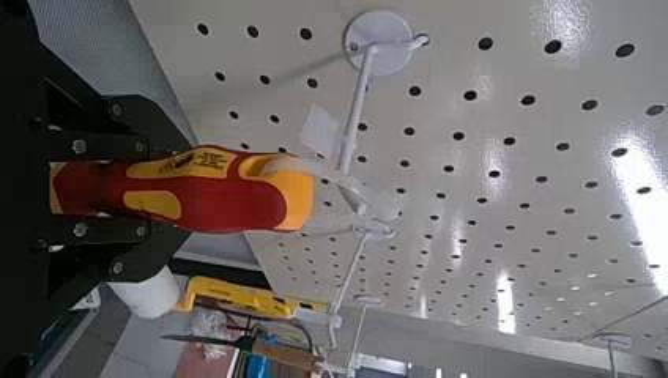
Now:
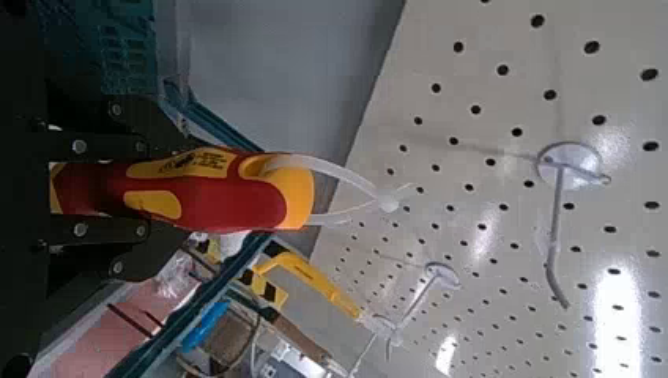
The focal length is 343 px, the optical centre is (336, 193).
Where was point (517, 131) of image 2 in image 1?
[306, 32]
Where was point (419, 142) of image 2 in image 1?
[240, 99]
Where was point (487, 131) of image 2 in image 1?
[282, 50]
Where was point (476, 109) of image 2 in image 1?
[254, 31]
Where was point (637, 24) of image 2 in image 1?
out of view
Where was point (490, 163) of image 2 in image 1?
[313, 84]
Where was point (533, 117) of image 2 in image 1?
[305, 6]
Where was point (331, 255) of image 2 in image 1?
[275, 258]
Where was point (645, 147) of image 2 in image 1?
out of view
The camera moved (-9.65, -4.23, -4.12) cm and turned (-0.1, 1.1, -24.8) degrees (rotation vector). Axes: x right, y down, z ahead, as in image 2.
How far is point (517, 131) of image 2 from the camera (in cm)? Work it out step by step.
Same point in image 1: (306, 32)
Lens distortion: small
With the camera's turn undone = (306, 32) rotated by (0.1, -1.1, 24.8) degrees = (370, 32)
Parallax in x = 370 - 517 = -147 px
Pixels from centre = 370 - 336 = 34 px
Depth = (focal length · move right - pixels from centre · move ahead) / parallax = (343 · (-9.65) - 34 · (-4.12)) / (-147) = (-3309.95 - (-140.08)) / (-147) = -3169.87 / (-147) = 21.6 cm
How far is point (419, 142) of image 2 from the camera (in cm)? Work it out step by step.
Same point in image 1: (240, 99)
Lens distortion: small
With the camera's turn undone = (240, 99) rotated by (0.1, -1.1, 24.8) degrees = (282, 65)
Parallax in x = 282 - 419 = -137 px
Pixels from centre = 282 - 336 = -54 px
Depth = (focal length · move right - pixels from centre · move ahead) / parallax = (343 · (-9.65) - (-54) · (-4.12)) / (-137) = (-3309.95 - 222.48) / (-137) = -3532.43 / (-137) = 25.8 cm
